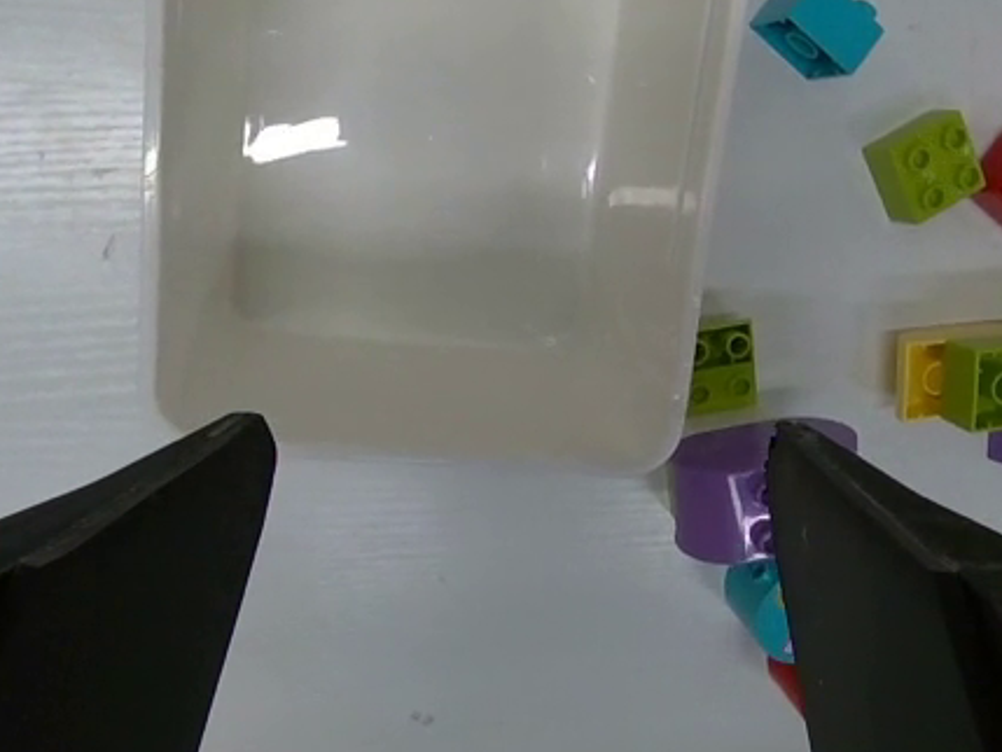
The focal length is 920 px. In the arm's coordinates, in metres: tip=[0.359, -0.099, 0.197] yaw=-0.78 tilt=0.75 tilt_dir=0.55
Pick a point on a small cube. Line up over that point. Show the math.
Small cube: at (816, 26)
Going straight down, the gripper lands at: (416, 301)
Error right in the image ≈ 0.130 m
Error up in the image ≈ 0.093 m
Image right, in the arm's axes = (cos(yaw), sin(yaw)) = (cos(-0.78), sin(-0.78)) = (0.711, -0.703)
Image up, in the arm's axes = (-sin(yaw), cos(yaw)) = (0.703, 0.711)
Move = error right · image right + error up · image up = 0.130 · (0.711, -0.703) + 0.093 · (0.703, 0.711) = (0.158, -0.025) m
Target = tip + move = (0.359, -0.099) + (0.158, -0.025) = (0.517, -0.124) m
Length of the move = √(0.158² + (-0.025)²) = 0.160 m
Lined up before the move (within 0.02 m)? 0.160 ≥ 0.02, so no
